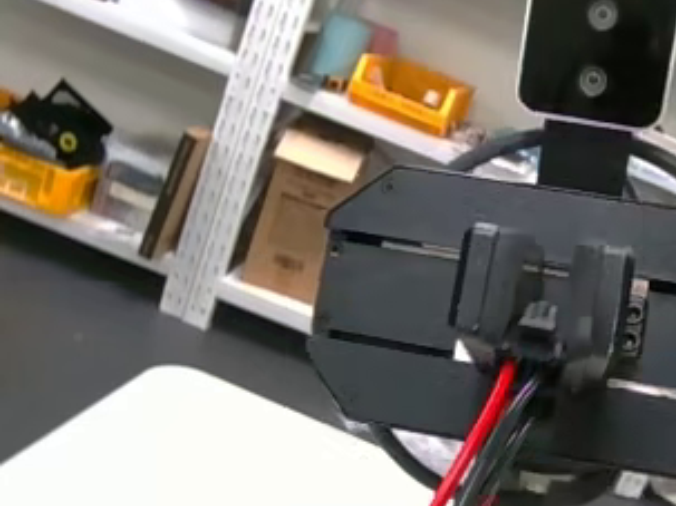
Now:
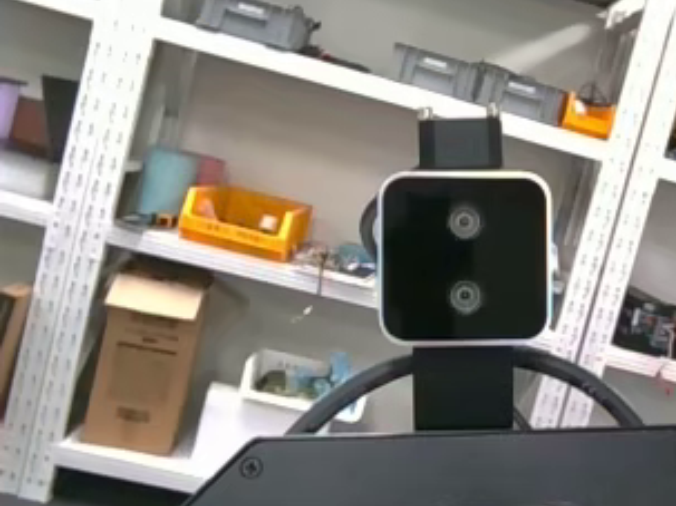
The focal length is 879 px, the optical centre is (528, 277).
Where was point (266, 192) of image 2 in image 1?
[433, 68]
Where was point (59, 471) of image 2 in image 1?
[218, 303]
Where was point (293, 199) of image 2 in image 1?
[458, 78]
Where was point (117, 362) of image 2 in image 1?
[279, 211]
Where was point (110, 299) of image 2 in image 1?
[279, 151]
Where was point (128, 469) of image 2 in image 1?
[278, 312]
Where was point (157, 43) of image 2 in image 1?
out of view
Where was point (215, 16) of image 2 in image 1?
out of view
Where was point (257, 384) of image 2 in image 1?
hidden
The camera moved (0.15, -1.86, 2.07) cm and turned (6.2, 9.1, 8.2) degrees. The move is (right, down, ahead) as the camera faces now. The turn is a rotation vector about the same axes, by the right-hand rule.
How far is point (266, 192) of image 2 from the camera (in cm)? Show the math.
Same point in image 1: (433, 68)
Lens distortion: small
With the camera's turn undone = (433, 68) rotated by (-6.2, -9.1, -8.2) degrees = (269, 187)
Shift in y = 187 - 192 = -5 px, too small to triangulate
Depth by eye ~ 266.3 cm
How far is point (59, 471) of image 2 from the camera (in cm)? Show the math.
Same point in image 1: (218, 303)
Lens distortion: small
With the camera's turn undone = (218, 303) rotated by (-6.2, -9.1, -8.2) degrees = (60, 463)
Shift in y = 463 - 471 = -8 px, too small to triangulate
Depth by eye ~ 237.8 cm
